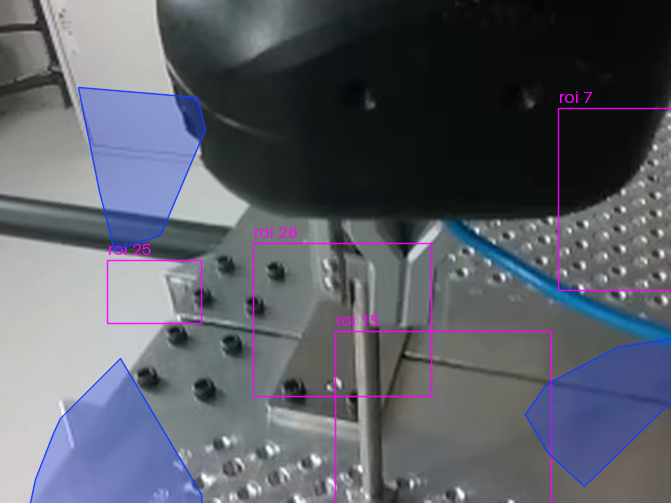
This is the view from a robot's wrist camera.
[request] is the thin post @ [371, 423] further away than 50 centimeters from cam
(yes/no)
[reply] No.
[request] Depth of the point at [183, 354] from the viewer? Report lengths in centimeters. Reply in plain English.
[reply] Looks like 35.3 centimeters.
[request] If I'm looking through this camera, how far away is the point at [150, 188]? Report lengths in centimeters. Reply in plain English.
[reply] Estimated at 178.5 centimeters.
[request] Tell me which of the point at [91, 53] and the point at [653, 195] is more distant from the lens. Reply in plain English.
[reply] The point at [91, 53] lies farther out.
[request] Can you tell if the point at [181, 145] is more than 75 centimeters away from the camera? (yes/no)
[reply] Yes.
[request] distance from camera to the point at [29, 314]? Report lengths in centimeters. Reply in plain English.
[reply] Somewhere near 146.4 centimeters.
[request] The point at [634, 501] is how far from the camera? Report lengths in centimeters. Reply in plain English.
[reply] I'd say 27.4 centimeters.
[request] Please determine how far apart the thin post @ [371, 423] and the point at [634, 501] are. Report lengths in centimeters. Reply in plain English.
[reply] The distance is about 11.1 centimeters.
